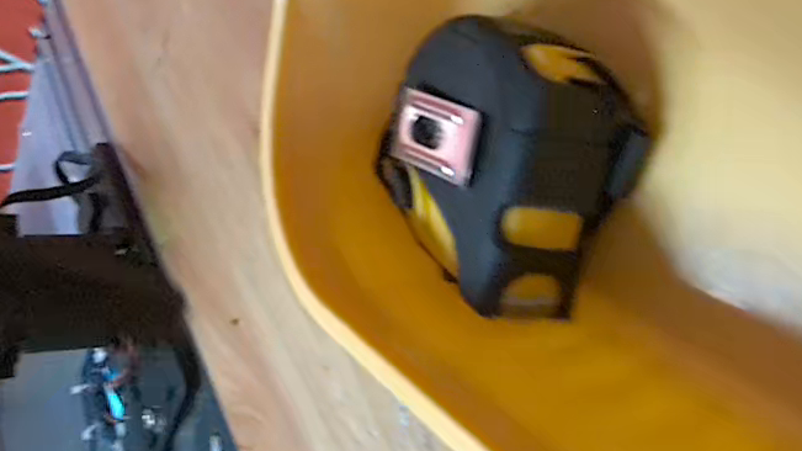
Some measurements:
Does the black tape measure have a width larger than 10 cm? Reply YES or NO.
Answer: NO
What's the camera's distance to the black tape measure?
Answer: The black tape measure sits about 19.0 cm away.
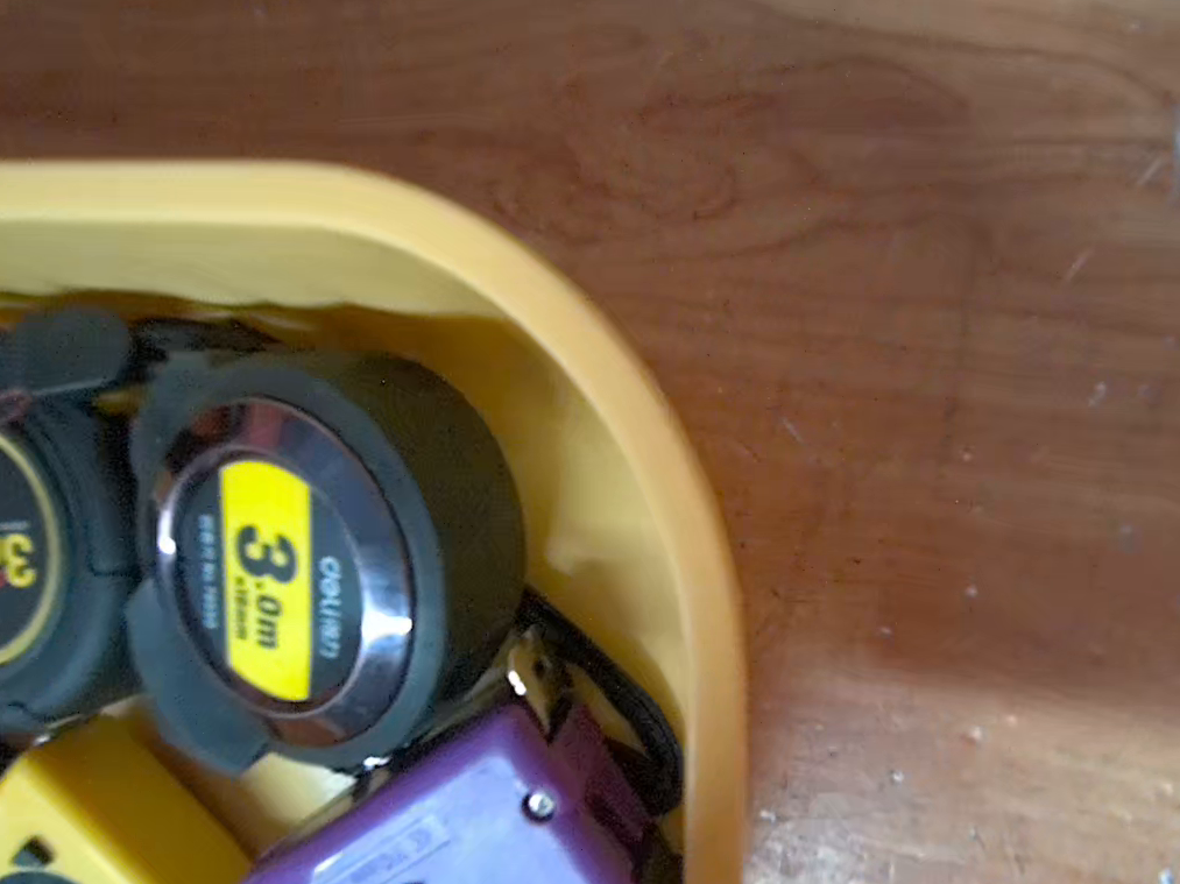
Does the round black tape measure located at <331, 504> have a width larger than 10 cm? Reply YES or NO.
Answer: NO
What's the camera's distance to the round black tape measure located at <331, 504>?
Answer: The round black tape measure located at <331, 504> sits about 10.8 cm away.
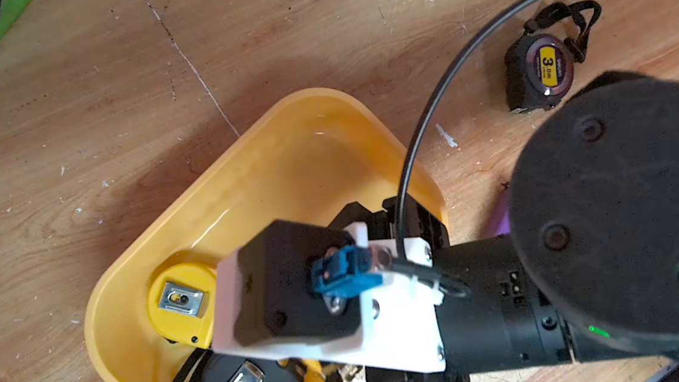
What's the camera's distance to the black tape measure located at <542, 58>?
Answer: The black tape measure located at <542, 58> sits about 36.9 cm away.
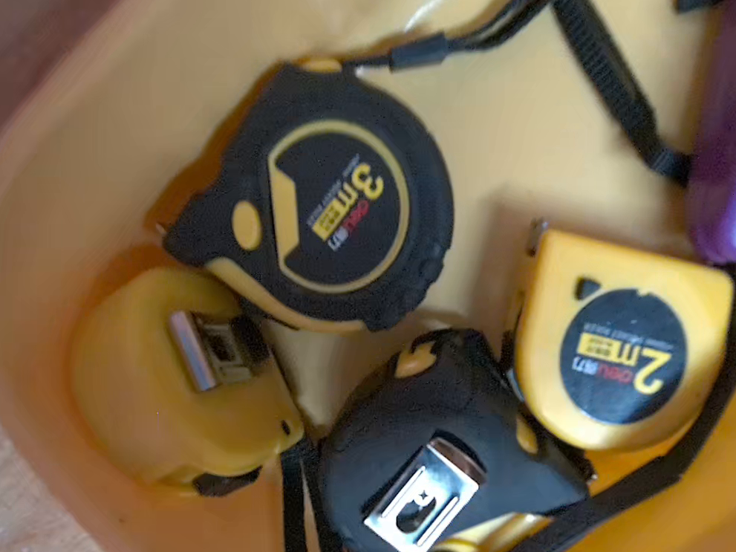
What's the camera's distance to the black tape measure located at <321, 220>?
Answer: The black tape measure located at <321, 220> sits about 12.1 cm away.
